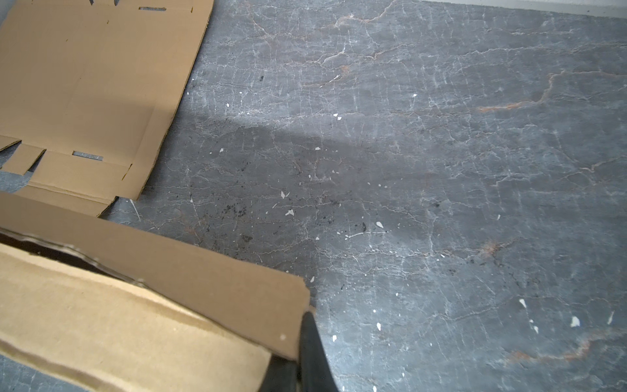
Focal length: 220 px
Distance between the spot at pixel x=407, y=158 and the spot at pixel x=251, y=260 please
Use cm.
23.3 centimeters
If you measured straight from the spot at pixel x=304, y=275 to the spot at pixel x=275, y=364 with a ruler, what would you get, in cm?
20.3 centimeters
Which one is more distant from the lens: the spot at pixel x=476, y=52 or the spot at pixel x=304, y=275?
The spot at pixel x=476, y=52
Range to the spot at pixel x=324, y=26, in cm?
34.8 centimeters
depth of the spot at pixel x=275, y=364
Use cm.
6.5 centimeters
